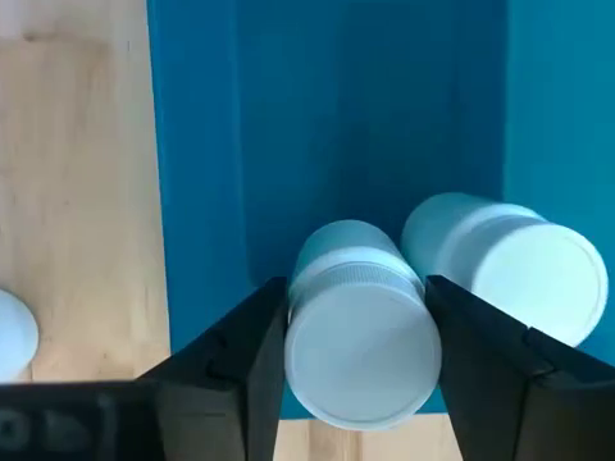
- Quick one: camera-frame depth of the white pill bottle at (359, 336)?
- I'd estimate 8.7 centimeters.
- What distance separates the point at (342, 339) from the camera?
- It's 8.7 centimeters away.
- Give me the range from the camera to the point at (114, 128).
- Roughly 16.6 centimeters from the viewpoint.
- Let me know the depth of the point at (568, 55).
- 15.8 centimeters from the camera.
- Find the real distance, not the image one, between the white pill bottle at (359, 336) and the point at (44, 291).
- 15.0 centimeters or so.
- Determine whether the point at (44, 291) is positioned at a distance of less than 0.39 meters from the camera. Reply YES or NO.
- YES.
